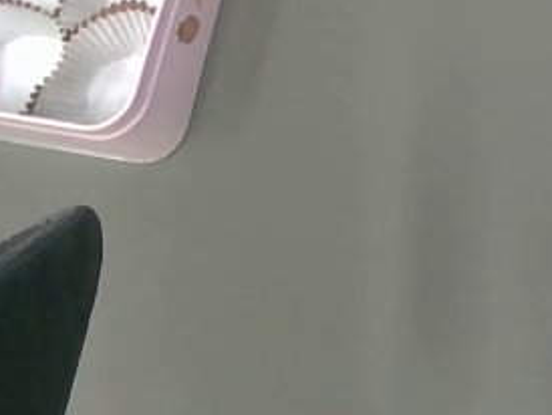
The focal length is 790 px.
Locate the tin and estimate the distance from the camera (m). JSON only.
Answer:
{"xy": [192, 9], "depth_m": 0.362}

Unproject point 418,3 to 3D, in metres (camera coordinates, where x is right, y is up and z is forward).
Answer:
(0.067, 0.097, 0.362)

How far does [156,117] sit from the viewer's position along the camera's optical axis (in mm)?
350

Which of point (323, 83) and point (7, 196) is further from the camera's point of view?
point (7, 196)

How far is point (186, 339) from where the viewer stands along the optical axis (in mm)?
360

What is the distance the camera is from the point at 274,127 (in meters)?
0.369

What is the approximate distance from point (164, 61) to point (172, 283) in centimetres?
9.9

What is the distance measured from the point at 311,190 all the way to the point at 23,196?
0.468 feet

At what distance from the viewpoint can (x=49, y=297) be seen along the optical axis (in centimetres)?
13.0

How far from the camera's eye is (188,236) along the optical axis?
370 mm

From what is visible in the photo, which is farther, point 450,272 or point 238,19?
point 238,19

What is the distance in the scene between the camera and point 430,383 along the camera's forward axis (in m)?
0.329

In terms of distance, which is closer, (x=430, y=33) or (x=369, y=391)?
(x=369, y=391)

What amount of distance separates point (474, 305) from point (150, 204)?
6.09 inches

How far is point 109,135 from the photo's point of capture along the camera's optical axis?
0.340 metres

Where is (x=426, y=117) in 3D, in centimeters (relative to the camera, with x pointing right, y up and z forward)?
(6.8, 4.1, 35.1)

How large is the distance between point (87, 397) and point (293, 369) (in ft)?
0.307

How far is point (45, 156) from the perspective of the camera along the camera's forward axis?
1.304ft
